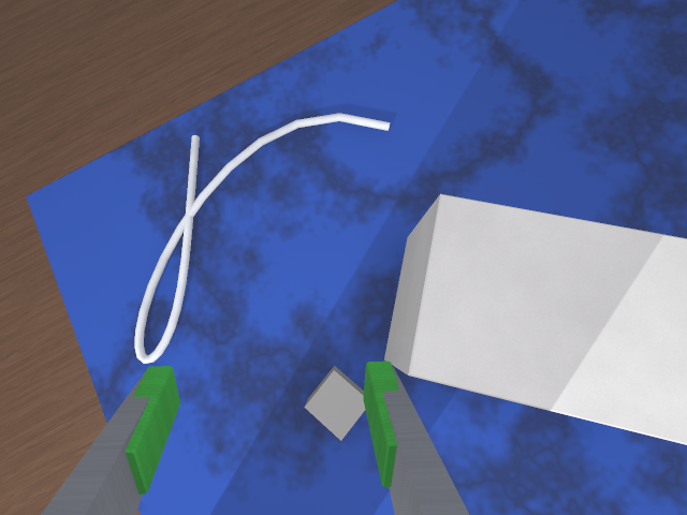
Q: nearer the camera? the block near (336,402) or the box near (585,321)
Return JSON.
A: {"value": "box"}
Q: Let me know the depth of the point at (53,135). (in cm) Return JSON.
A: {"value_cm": 112.4}
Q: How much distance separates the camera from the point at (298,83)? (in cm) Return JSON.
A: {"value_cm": 32.2}
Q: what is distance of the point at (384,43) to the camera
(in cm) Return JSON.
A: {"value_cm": 33.1}
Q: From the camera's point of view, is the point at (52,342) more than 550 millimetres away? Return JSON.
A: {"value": true}
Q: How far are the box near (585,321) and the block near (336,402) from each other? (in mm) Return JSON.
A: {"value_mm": 148}
